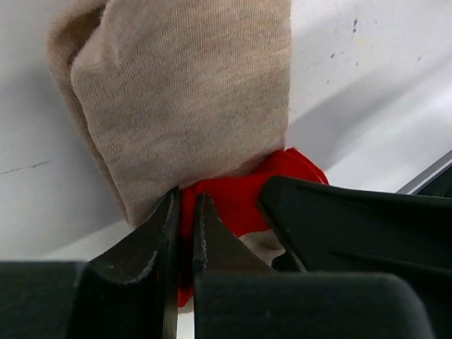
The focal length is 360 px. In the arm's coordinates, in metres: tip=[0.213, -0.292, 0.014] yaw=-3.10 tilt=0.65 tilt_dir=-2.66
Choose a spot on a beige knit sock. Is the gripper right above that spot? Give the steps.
Beige knit sock: at (170, 51)
Going straight down, the gripper lands at: (180, 188)
Error right in the picture ~ -0.004 m
Error up in the picture ~ 0.063 m
Picture right, in the arm's axes = (cos(yaw), sin(yaw)) = (cos(-3.10), sin(-3.10)) = (-0.999, -0.042)
Picture up, in the arm's axes = (-sin(yaw), cos(yaw)) = (0.042, -0.999)
Move = error right * picture right + error up * picture up = -0.004 * (-0.999, -0.042) + 0.063 * (0.042, -0.999) = (0.007, -0.063) m
Target = tip + move = (0.213, -0.292) + (0.007, -0.063) = (0.220, -0.355) m
Distance to move = sqrt(0.007**2 + (-0.063)**2) = 0.063 m
Lined up (within 0.02 m)? 0.063 >= 0.02, so no
